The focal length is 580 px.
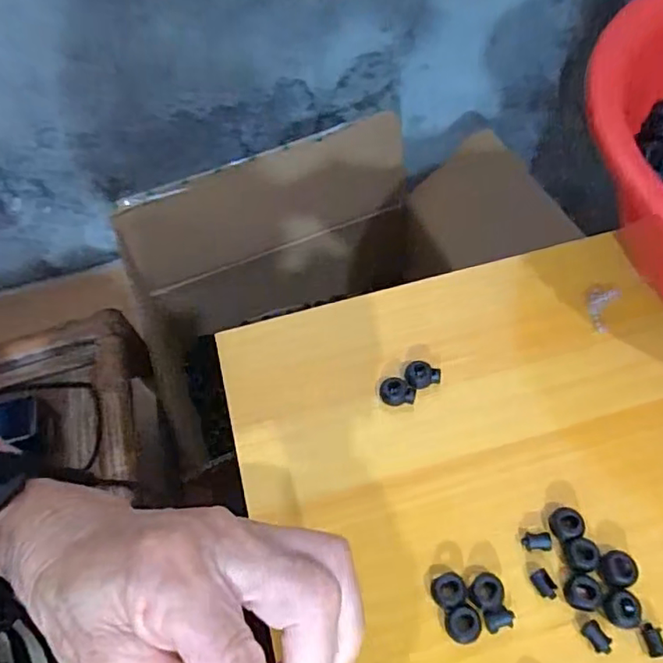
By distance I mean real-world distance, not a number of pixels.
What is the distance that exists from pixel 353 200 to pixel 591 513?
0.595 m

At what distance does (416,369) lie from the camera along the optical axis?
1.180 ft

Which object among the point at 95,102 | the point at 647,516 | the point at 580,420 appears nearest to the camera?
the point at 647,516

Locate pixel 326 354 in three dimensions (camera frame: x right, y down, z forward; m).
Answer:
(-0.003, 0.015, 0.384)

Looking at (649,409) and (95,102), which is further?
(95,102)

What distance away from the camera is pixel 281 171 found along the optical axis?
74.7 cm

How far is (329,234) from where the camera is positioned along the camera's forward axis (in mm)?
859

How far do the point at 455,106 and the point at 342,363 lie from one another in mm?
769

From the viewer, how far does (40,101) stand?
81.3cm

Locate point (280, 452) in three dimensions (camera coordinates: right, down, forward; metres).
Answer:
(-0.031, 0.074, 0.349)

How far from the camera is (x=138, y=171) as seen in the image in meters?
0.934

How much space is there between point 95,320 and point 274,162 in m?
0.302

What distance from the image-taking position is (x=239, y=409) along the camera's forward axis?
0.365 metres

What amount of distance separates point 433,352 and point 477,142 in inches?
22.82

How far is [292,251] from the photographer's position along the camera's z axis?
2.778ft

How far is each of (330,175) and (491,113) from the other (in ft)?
1.373

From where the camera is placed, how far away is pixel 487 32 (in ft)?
3.010

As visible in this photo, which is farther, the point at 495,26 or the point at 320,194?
the point at 495,26

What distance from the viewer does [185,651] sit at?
0.175 meters

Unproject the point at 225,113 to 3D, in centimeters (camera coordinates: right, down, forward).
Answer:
(-16.7, -34.4, 90.9)

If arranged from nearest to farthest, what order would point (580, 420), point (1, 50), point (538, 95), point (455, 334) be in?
point (580, 420), point (455, 334), point (1, 50), point (538, 95)

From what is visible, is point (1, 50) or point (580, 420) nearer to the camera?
point (580, 420)

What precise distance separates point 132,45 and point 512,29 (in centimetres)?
58.3
